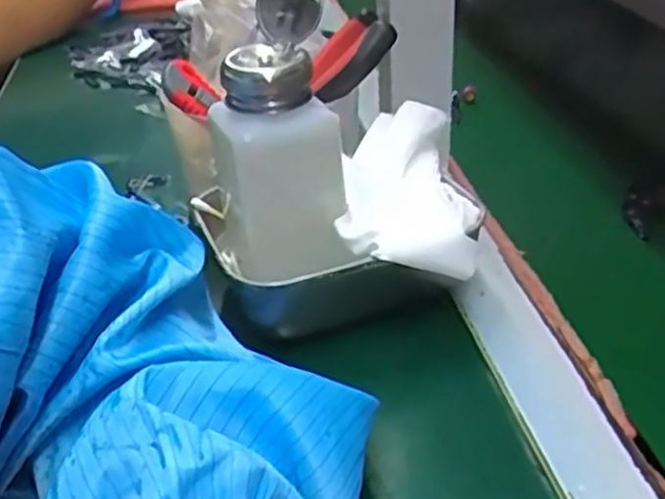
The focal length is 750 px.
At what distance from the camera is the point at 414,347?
14.20 inches

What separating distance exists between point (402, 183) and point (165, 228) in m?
0.146

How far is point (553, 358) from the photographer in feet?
1.128

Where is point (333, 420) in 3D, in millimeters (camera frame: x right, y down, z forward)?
(0, 57, 249)

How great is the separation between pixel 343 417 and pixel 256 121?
0.141 metres

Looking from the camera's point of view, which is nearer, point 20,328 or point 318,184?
point 20,328

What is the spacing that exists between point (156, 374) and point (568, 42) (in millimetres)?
1319

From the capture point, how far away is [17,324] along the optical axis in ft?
0.747

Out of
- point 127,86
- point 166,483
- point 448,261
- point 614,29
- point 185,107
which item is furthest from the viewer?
point 614,29

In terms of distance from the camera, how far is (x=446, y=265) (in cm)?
34.5

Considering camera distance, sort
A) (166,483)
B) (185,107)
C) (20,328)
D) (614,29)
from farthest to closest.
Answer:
(614,29), (185,107), (20,328), (166,483)

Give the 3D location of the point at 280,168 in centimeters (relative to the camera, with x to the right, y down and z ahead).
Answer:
(-2.3, -3.7, 34.0)

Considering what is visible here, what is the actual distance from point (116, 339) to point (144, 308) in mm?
16

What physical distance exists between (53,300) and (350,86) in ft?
0.794

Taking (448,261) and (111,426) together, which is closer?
(111,426)

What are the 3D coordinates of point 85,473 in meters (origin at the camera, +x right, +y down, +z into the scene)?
(-0.070, 0.063, 0.211)

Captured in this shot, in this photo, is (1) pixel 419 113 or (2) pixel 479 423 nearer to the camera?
(2) pixel 479 423

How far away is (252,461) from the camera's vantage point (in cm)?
21.7

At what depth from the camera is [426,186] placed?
384 mm

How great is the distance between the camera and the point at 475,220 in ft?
1.178

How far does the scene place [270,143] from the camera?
0.333m

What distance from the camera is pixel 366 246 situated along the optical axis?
0.346 m

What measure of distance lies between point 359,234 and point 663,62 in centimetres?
111.8
